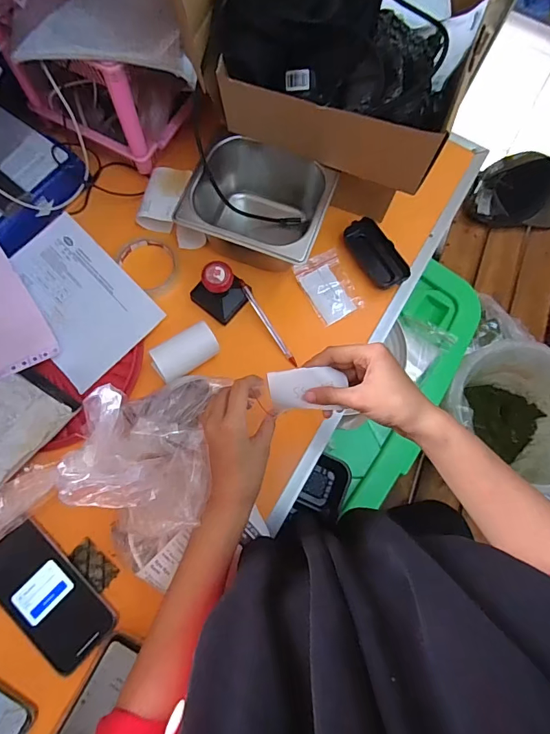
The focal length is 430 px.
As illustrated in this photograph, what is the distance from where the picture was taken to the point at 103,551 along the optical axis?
0.507 meters

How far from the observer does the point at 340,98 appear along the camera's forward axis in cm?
50.7

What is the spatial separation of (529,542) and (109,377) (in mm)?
487

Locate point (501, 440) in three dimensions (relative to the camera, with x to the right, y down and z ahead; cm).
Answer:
(48.6, 15.8, 93.1)

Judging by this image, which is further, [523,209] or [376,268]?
[523,209]

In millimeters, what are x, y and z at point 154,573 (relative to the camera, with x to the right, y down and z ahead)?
(-121, 206, 433)

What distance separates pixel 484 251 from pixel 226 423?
3.333ft

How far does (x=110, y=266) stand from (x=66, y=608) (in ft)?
1.377

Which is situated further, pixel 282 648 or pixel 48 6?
pixel 48 6

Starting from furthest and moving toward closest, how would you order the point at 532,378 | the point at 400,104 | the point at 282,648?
the point at 532,378, the point at 400,104, the point at 282,648

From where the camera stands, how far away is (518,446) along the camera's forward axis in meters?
0.915

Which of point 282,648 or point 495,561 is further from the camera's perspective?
point 495,561

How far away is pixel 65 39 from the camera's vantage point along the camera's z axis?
468 mm

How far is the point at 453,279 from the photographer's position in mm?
807

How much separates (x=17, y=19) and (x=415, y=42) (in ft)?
1.467

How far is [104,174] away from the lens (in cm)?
64.3

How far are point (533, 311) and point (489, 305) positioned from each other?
0.194 meters

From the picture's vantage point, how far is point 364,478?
69.3cm

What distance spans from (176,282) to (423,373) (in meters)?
0.435

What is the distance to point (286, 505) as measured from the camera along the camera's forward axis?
1.732ft

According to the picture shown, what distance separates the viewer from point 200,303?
59.0cm

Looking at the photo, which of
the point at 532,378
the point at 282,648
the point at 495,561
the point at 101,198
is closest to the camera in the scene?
the point at 282,648

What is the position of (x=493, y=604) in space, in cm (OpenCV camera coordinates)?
(12.1, 13.1, 24.0)
